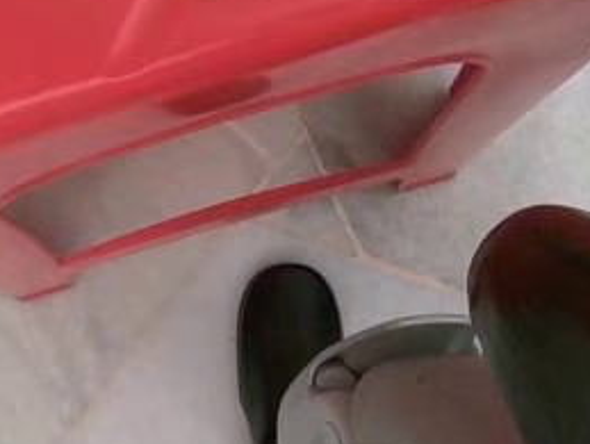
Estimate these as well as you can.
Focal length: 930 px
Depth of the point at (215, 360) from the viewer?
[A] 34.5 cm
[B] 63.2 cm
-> B
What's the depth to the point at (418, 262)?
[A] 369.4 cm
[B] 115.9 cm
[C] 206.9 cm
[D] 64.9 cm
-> D
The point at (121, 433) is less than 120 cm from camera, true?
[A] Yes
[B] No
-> A
